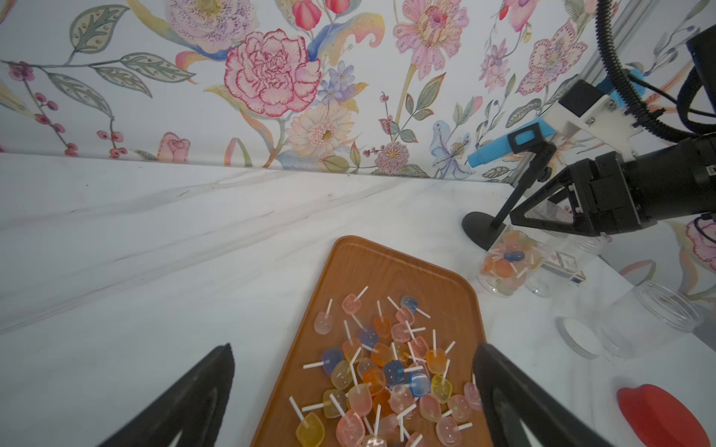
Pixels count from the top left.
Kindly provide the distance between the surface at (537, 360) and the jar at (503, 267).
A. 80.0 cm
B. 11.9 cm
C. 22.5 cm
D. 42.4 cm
B
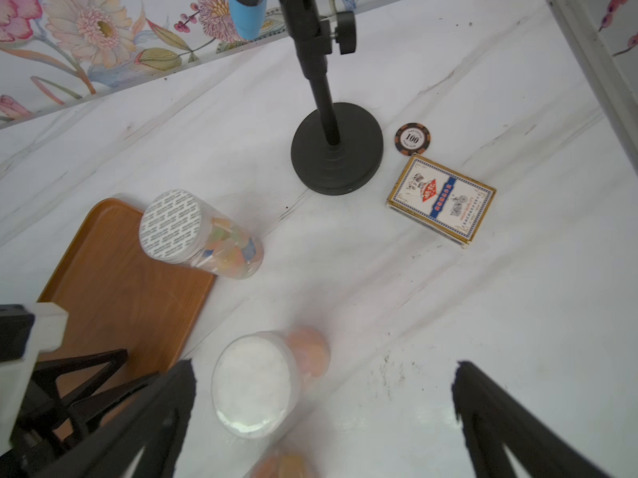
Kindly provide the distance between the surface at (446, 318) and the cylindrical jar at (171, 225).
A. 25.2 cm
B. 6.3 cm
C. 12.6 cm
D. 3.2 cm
A
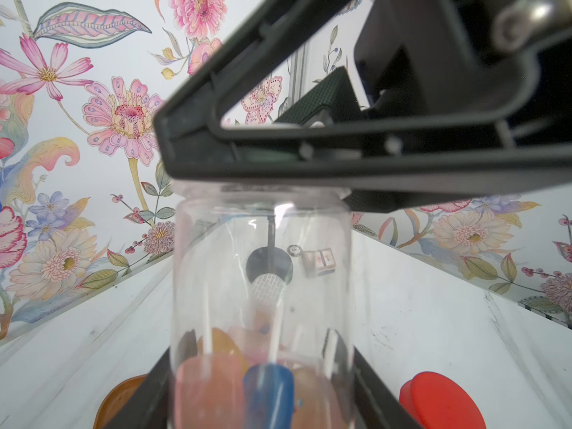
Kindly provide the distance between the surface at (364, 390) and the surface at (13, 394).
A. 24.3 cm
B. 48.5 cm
B
